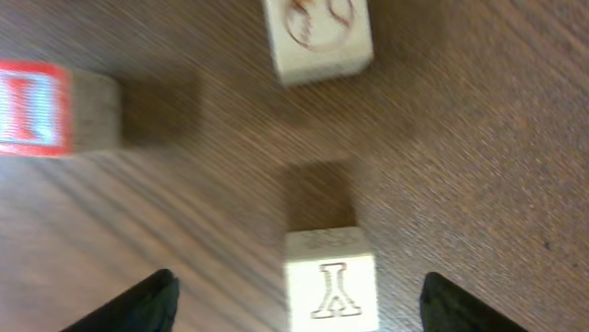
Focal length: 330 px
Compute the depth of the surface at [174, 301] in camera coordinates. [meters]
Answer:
0.096
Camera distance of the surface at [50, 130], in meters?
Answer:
0.109
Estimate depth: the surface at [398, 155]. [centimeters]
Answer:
13.9
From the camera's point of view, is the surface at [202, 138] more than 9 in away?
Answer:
no
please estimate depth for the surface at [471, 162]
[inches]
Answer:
5.5
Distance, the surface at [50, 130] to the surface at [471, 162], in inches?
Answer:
6.3
